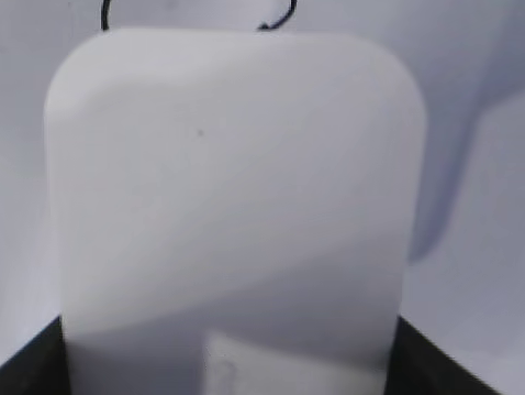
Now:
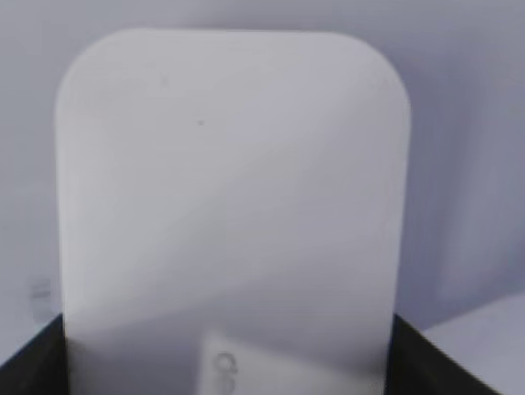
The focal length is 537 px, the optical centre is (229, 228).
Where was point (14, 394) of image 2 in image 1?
on the gripper
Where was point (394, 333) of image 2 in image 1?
on the gripper
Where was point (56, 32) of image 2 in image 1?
out of view
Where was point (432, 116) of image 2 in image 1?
out of view
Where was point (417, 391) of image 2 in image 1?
on the gripper
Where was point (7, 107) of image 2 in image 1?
out of view
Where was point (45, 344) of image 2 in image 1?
on the gripper
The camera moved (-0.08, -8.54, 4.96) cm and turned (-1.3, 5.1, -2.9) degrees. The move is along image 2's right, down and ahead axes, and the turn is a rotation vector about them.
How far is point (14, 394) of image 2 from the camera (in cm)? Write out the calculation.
In image 1: it moves with the camera, so can't triangulate
Estimated depth ≈ 8.3 cm
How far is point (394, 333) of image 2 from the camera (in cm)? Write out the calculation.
In image 1: it moves with the camera, so can't triangulate
Estimated depth ≈ 10.3 cm
